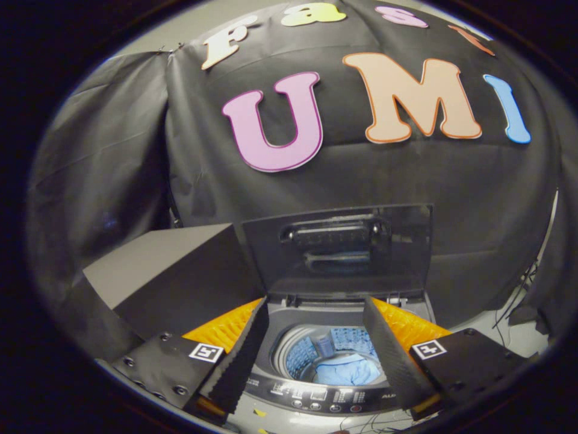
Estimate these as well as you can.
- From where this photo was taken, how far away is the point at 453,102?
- 27.7 centimeters.
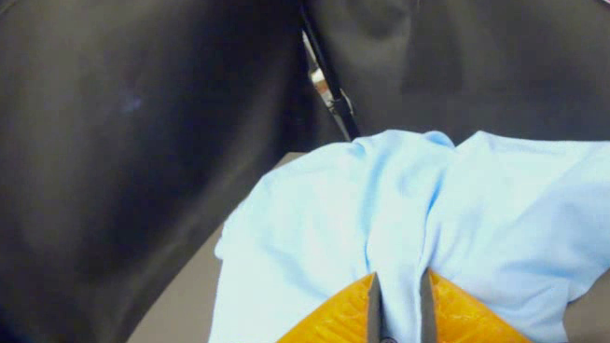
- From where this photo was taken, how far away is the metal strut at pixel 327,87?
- 48.1 centimeters.
